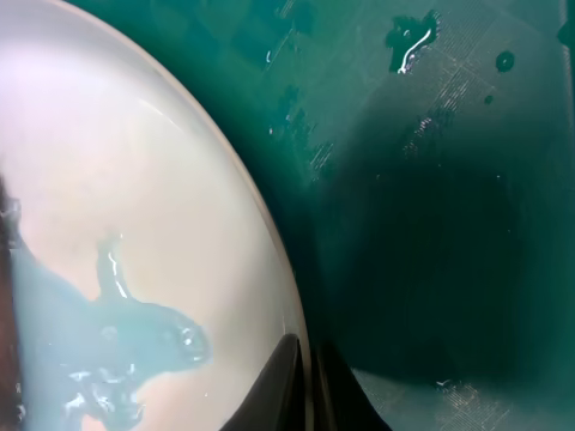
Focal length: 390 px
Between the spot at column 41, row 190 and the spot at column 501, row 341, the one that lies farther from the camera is the spot at column 41, row 190.
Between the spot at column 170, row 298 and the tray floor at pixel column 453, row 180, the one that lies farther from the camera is the spot at column 170, row 298.
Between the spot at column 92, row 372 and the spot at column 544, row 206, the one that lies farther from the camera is the spot at column 92, row 372.
